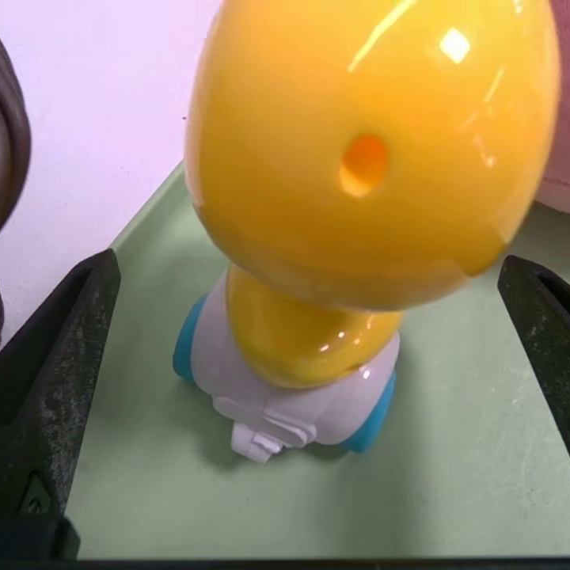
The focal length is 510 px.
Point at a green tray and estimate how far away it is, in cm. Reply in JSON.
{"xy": [461, 488], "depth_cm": 14.3}
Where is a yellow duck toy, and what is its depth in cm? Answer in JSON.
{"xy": [370, 129], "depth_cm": 5.5}
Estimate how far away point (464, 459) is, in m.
0.15
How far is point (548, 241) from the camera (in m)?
0.17
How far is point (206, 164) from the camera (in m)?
0.06
